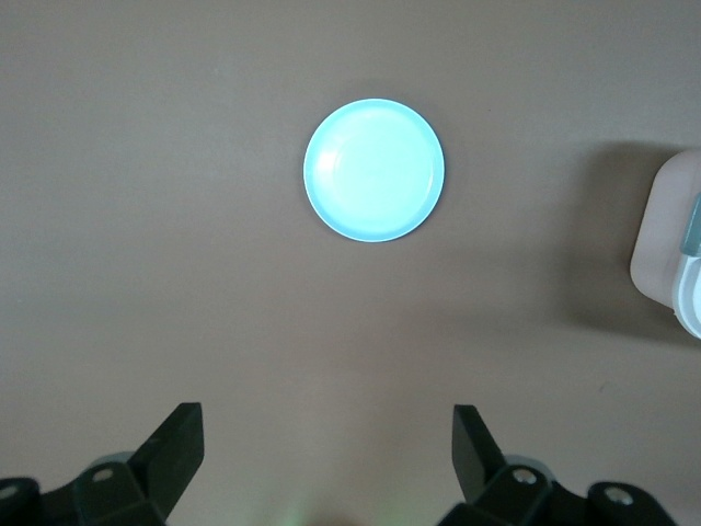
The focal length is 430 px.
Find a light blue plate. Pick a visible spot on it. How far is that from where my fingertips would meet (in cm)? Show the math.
Where the fingertips would meet: pixel (327, 428), depth ≈ 16.4 cm
Light blue plate: pixel (374, 159), depth ≈ 56.9 cm
Ahead = object depth − fingertip depth = 56.9 − 16.4 = 40.5 cm
Right of the fingertips ≈ 3.7 cm
Down from the fingertips ≈ -20.7 cm
Total distance = √(ahead² + right² + down²) = √(40.5² + 3.7² + (-20.7)²) = 45.6 cm
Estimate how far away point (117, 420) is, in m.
0.668
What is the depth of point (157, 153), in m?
0.593
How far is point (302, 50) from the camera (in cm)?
55.7
